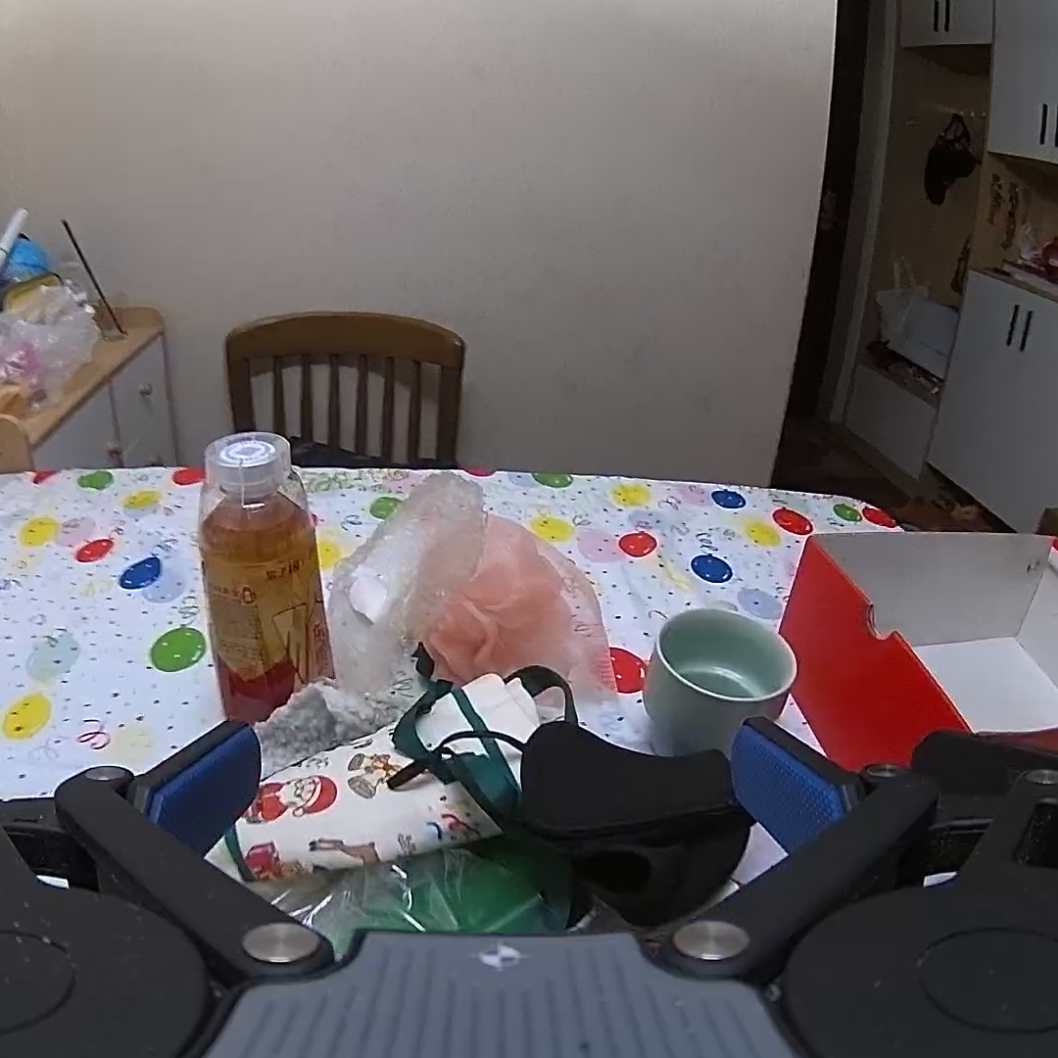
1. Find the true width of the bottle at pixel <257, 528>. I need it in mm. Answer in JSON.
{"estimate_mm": 60}
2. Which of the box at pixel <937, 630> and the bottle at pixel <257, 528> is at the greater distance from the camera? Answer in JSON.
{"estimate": "box"}
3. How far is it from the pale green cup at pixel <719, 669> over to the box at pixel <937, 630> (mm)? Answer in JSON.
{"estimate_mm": 228}
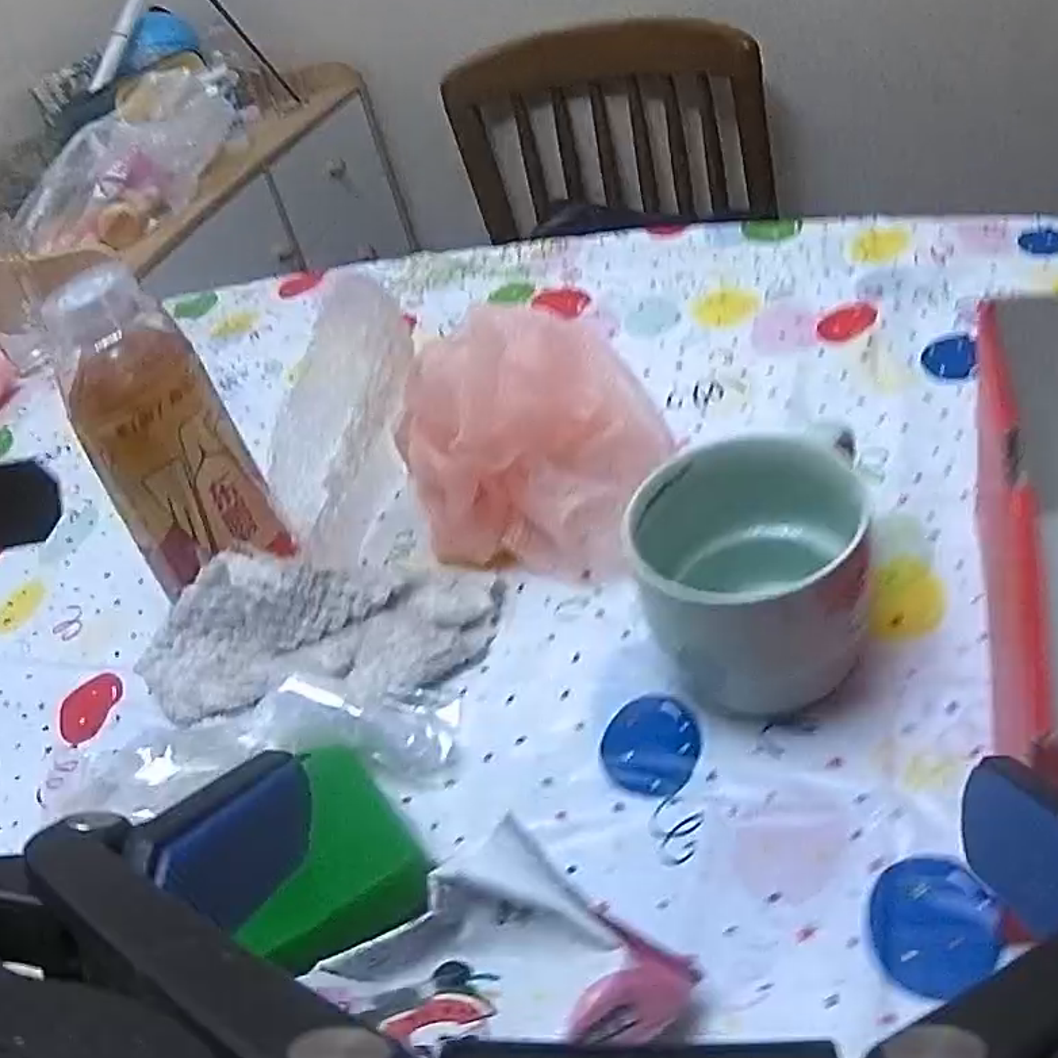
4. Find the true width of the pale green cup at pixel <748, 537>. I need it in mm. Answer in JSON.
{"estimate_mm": 75}
